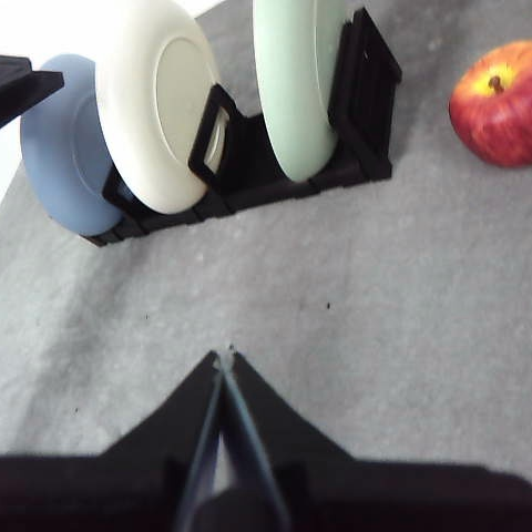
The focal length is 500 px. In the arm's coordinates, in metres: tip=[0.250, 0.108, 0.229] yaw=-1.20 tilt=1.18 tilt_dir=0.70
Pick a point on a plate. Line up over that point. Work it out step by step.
Plate: pixel (157, 77)
Where the gripper would land: (472, 523)
Error right in the picture ≈ -0.116 m
Error up in the picture ≈ 0.333 m
Picture right, in the arm's axes = (cos(yaw), sin(yaw)) = (cos(-1.20), sin(-1.20)) = (0.362, -0.932)
Picture up, in the arm's axes = (-sin(yaw), cos(yaw)) = (0.932, 0.362)
Move = error right × picture right + error up × picture up = -0.116 × (0.362, -0.932) + 0.333 × (0.932, 0.362) = (0.268, 0.229) m
Target = tip + move = (0.250, 0.108) + (0.268, 0.229) = (0.518, 0.337) m
Length of the move = √(0.268² + 0.229²) = 0.353 m
Lined up before the move (within 0.02 m)? 0.353 ≥ 0.02, so no
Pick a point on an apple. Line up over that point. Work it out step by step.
Apple: pixel (512, 104)
Where the gripper would land: (472, 523)
Error right in the picture ≈ 0.104 m
Error up in the picture ≈ 0.200 m
Picture right, in the arm's axes = (cos(yaw), sin(yaw)) = (cos(-1.20), sin(-1.20)) = (0.362, -0.932)
Picture up, in the arm's axes = (-sin(yaw), cos(yaw)) = (0.932, 0.362)
Move = error right × picture right + error up × picture up = 0.104 × (0.362, -0.932) + 0.200 × (0.932, 0.362) = (0.224, -0.025) m
Target = tip + move = (0.250, 0.108) + (0.224, -0.025) = (0.474, 0.083) m
Length of the move = √(0.224² + (-0.025)²) = 0.225 m
Lined up before the move (within 0.02 m)? 0.225 ≥ 0.02, so no
